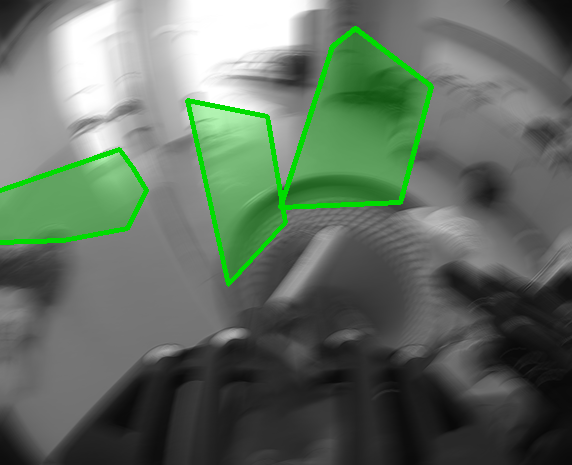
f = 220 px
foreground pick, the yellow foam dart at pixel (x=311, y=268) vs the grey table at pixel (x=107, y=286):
the yellow foam dart
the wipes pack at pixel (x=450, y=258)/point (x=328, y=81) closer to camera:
the wipes pack at pixel (x=450, y=258)
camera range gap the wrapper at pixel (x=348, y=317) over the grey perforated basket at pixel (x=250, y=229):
142 millimetres
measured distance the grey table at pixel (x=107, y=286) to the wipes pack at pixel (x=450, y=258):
280 millimetres
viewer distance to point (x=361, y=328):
363 millimetres
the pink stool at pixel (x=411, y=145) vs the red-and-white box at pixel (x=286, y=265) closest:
the red-and-white box
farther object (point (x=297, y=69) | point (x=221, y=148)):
point (x=297, y=69)
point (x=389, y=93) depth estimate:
2728 millimetres
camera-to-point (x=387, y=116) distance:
2649 millimetres
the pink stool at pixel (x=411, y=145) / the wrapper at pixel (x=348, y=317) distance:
1973 millimetres
